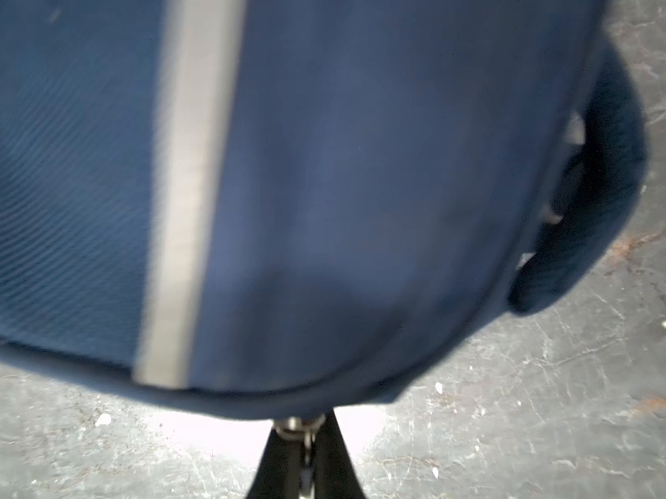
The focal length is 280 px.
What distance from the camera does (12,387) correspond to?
0.674 feet

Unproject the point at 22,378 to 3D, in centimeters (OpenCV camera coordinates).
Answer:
(-25.1, 9.7, 20.5)

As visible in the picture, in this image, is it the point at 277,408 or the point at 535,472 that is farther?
the point at 535,472

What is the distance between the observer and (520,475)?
0.208m

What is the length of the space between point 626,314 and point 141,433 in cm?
36.0

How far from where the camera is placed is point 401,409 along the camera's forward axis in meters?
0.206

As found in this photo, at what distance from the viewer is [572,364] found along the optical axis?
0.679 feet

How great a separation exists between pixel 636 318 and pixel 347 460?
244 millimetres

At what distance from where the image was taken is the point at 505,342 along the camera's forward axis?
0.206 meters

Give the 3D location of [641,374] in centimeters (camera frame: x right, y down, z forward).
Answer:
(20.8, 7.9, 20.8)

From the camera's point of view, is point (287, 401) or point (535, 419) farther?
point (535, 419)

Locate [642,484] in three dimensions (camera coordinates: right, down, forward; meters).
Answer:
(0.210, 0.150, 0.209)

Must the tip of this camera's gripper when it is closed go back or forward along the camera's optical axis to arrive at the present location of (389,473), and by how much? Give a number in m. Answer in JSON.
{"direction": "forward", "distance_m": 0.112}

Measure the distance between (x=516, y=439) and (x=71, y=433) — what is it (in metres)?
0.337

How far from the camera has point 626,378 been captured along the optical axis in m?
0.208

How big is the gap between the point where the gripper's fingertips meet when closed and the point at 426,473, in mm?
168

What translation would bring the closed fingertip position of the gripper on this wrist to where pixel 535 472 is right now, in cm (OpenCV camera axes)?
(14.9, 9.5, 11.3)

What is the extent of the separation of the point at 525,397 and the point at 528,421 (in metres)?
0.016

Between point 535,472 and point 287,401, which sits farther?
point 535,472

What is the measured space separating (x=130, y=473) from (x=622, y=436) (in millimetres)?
359

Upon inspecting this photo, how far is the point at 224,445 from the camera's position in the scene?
0.676 ft

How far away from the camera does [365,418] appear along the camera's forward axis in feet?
0.676

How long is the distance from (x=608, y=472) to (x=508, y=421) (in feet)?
0.239

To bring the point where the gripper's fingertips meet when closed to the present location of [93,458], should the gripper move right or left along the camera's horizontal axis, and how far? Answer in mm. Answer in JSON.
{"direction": "left", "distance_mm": 183}

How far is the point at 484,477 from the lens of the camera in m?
0.208
